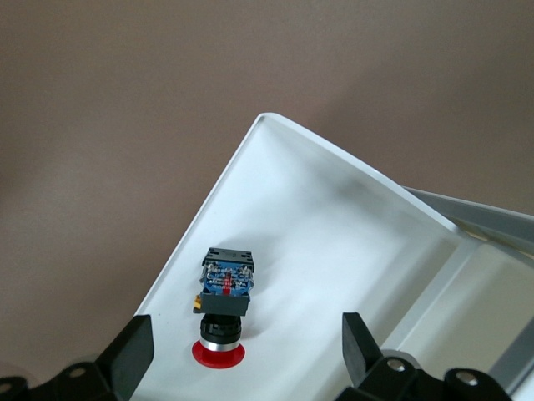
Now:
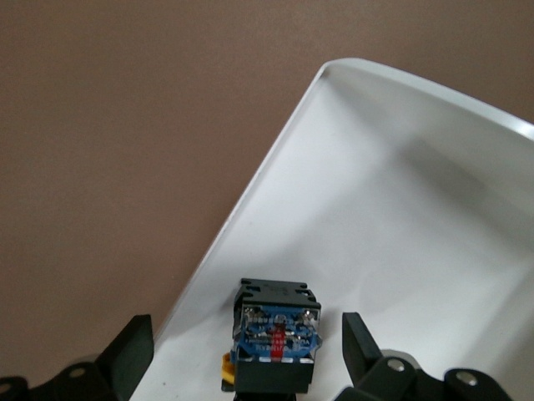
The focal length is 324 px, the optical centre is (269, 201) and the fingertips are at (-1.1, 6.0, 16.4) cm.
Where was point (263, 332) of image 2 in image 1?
[217, 277]
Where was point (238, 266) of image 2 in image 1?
[207, 240]
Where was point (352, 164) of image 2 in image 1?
[283, 179]
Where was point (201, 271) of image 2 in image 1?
[182, 243]
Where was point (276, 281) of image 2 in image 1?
[231, 250]
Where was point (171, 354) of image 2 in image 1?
[163, 295]
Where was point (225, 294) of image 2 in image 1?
[199, 258]
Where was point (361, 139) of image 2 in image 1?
[289, 163]
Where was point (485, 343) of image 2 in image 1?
[377, 291]
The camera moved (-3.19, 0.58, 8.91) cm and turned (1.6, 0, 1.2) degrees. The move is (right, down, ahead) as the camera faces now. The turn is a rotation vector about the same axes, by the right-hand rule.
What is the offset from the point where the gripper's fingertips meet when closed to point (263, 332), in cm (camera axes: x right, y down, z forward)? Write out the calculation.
Same point in image 1: (217, 277)
Lens distortion: small
Corrected for the turn = (217, 277) rotated by (-1.6, 0, -1.2) degrees = (218, 288)
Parallax in x = 218 − 263 = -45 px
Pixels from centre = 218 − 269 = -51 px
Depth = (focal length × move right − pixels from centre × move ahead) ÷ parallax = (324 × (-3.19) − (-51) × 8.91) ÷ (-45) = (-1033.56 − (-454.41)) ÷ (-45) = -579.15 ÷ (-45) = 12.9 cm
Right of the camera = (x − centre x) × depth ÷ focal length = (263 − 269) × 12.9 ÷ 324 = -0.2 cm
Down from the camera = (y − centre y) × depth ÷ focal length = (332 − 201) × 12.9 ÷ 324 = 5.2 cm
Offset = (right, down, depth) − fingertips = (-0.2, 5.2, 12.9) − (-1.1, 6.0, 16.4) = (0.9, -0.8, -3.5) cm
Would closing now pinch that exact spot? maybe
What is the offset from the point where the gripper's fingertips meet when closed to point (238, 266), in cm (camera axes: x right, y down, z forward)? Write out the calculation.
Same point in image 1: (207, 240)
Lens distortion: small
Corrected for the turn = (207, 240) rotated by (-1.6, 0, -1.2) degrees = (208, 251)
Parallax in x = 208 − 238 = -30 px
Pixels from centre = 208 − 269 = -61 px
Depth = (focal length × move right − pixels from centre × move ahead) ÷ parallax = (324 × (-3.19) − (-61) × 8.91) ÷ (-30) = (-1033.56 − (-543.51)) ÷ (-30) = -490.05 ÷ (-30) = 16.3 cm
Right of the camera = (x − centre x) × depth ÷ focal length = (238 − 269) × 16.3 ÷ 324 = -1.6 cm
Down from the camera = (y − centre y) × depth ÷ focal length = (266 − 201) × 16.3 ÷ 324 = 3.3 cm
Offset = (right, down, depth) − fingertips = (-1.6, 3.3, 16.3) − (-1.1, 6.0, 16.4) = (-0.5, -2.7, -0.1) cm
Would closing now pinch that exact spot? no
